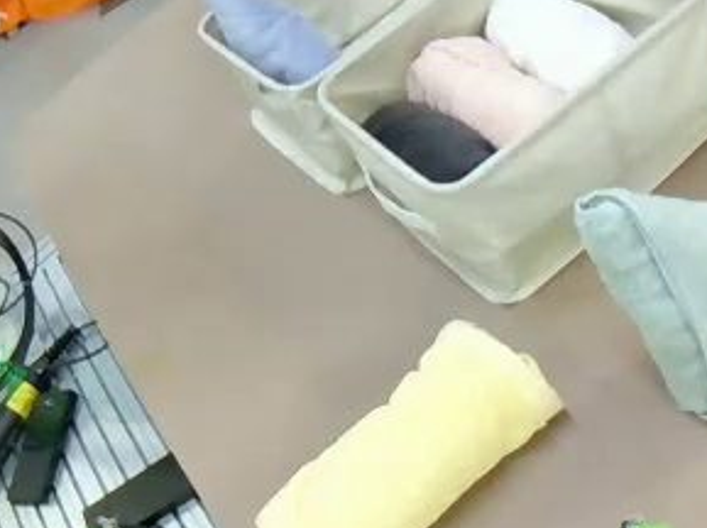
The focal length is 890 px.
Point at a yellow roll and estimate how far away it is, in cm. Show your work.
Position in the image: (475, 399)
Opposite edges: (362, 419), (445, 509)
Apparent size = sqrt((445 - 362)**2 + (509 - 419)**2) = 122 px
Real size ~ 8.4 cm
Distance from the camera = focal length * real size / apparent size = 890 * 8.4 / 122 = 61.3 cm
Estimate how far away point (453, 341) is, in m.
0.623
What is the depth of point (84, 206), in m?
1.034
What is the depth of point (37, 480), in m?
0.986
